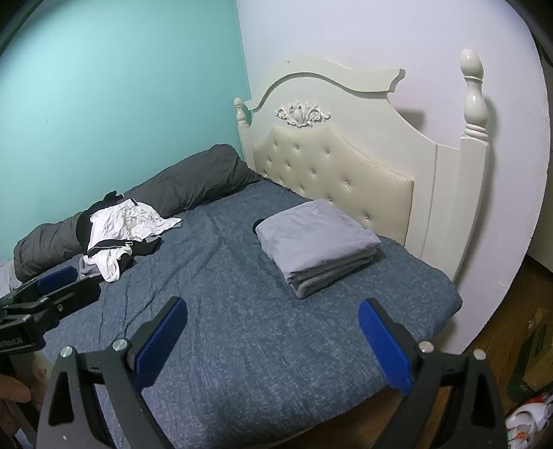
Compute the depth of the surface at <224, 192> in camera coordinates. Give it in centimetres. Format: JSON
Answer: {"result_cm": 120.3}
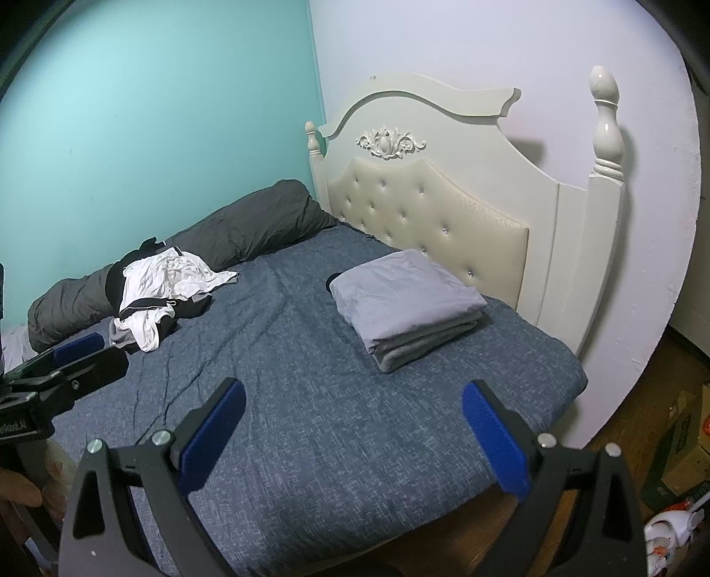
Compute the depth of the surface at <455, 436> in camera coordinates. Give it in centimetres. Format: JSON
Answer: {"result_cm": 36.9}
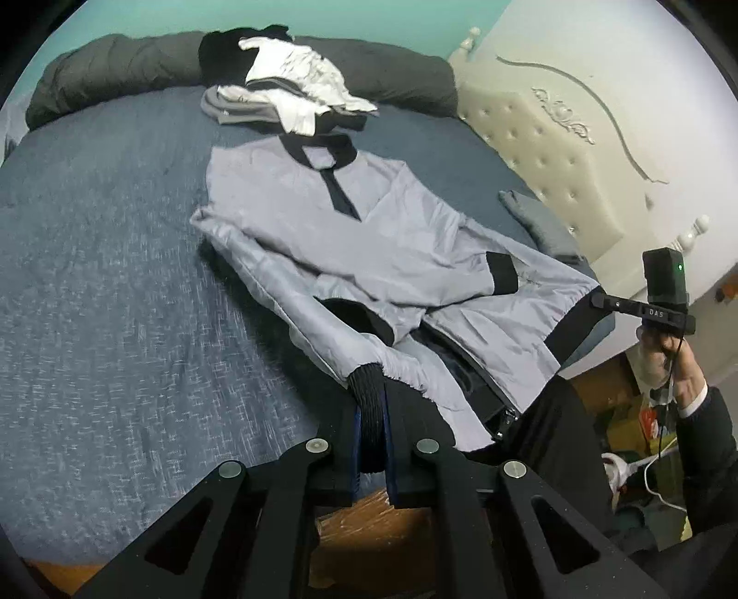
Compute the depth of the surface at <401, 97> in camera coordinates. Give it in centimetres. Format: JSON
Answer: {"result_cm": 92.1}
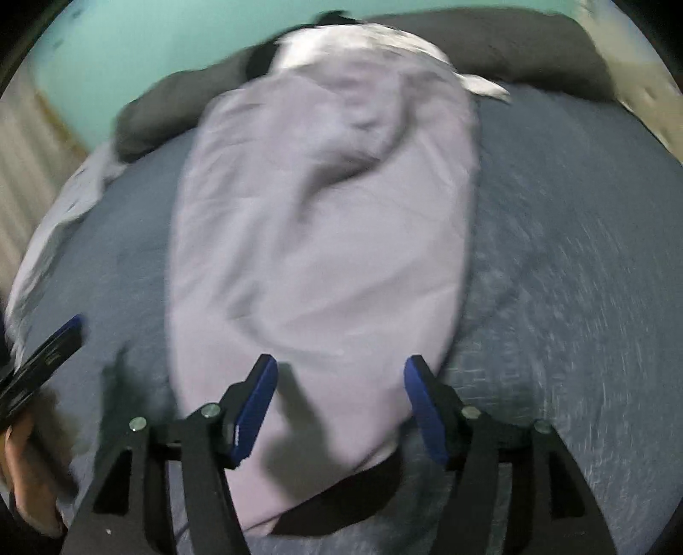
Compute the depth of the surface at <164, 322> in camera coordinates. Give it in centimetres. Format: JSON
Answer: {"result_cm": 25.2}
